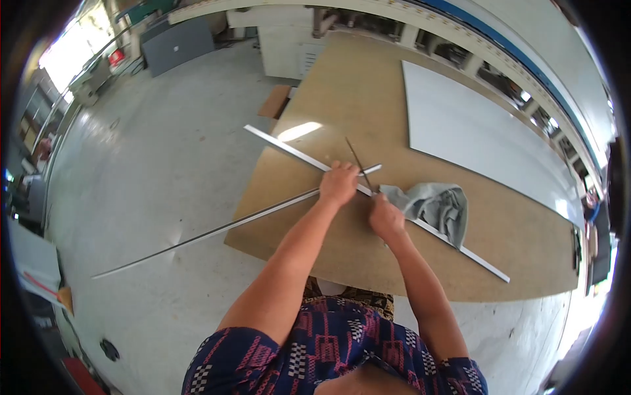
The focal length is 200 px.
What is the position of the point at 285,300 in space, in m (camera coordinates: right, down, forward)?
(-0.041, 0.149, 0.235)

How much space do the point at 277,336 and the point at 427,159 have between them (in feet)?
2.008

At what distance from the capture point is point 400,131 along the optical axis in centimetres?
59.3

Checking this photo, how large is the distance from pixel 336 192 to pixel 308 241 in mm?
156

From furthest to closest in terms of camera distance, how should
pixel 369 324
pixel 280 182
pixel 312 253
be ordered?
pixel 280 182 > pixel 312 253 > pixel 369 324

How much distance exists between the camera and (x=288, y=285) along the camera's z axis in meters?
0.256

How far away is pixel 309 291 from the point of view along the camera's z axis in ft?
1.580

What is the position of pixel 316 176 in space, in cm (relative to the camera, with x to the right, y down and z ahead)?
(-0.1, -3.2, 54.8)

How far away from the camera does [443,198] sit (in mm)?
517

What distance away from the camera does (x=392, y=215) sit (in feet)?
1.383

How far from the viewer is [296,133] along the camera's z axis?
1.980ft

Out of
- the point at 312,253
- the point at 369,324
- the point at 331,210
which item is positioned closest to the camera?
the point at 369,324

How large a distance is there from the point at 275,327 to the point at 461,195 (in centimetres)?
59.9

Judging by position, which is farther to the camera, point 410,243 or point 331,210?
point 331,210

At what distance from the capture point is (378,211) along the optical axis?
43.3 centimetres

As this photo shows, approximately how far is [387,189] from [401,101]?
353mm

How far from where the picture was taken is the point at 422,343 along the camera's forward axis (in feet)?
0.676

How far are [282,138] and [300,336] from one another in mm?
530

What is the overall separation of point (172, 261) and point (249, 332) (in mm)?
1166

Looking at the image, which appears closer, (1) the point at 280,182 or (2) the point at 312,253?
(2) the point at 312,253

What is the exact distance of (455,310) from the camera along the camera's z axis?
33.94 inches

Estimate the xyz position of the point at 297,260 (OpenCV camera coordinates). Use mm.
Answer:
(-30, 112, 299)
